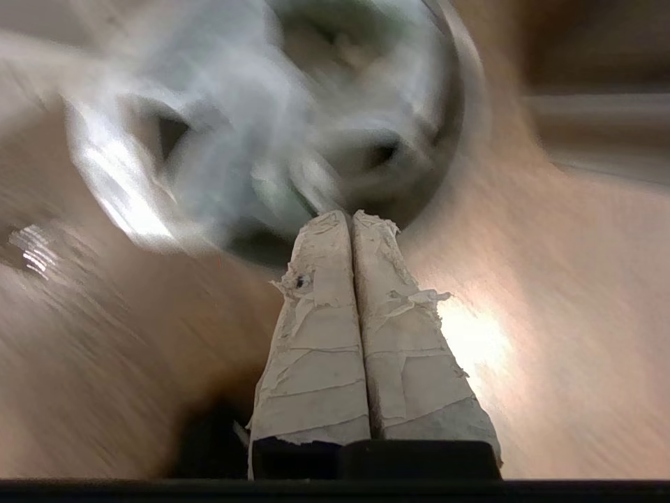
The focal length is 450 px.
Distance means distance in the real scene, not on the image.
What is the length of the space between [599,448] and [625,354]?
16.2cm

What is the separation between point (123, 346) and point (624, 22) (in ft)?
2.29

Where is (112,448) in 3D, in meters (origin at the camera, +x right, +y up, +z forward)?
(-0.345, -0.305, 0.677)

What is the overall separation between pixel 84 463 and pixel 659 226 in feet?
2.94

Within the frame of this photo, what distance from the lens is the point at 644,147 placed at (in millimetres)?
432

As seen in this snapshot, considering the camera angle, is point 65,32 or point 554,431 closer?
point 65,32

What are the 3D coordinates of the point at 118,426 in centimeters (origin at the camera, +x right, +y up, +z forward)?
(-33.1, -26.7, 66.6)

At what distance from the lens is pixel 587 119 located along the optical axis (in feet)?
1.59

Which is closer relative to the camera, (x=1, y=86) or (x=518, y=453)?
(x=1, y=86)

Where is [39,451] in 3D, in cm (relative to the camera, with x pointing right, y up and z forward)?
(-46.4, -31.4, 67.5)

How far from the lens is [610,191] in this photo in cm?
58.7

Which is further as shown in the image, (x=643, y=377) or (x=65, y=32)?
(x=643, y=377)

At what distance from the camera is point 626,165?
473 millimetres

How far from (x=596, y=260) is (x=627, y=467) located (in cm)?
35.5

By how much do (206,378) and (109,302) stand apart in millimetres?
174

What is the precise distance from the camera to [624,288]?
62.4 cm

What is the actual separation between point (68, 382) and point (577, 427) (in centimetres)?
76.2

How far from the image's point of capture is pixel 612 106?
0.44 m

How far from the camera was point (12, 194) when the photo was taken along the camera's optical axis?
0.56 metres

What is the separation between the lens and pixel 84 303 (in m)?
0.61

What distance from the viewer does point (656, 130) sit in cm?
40.9
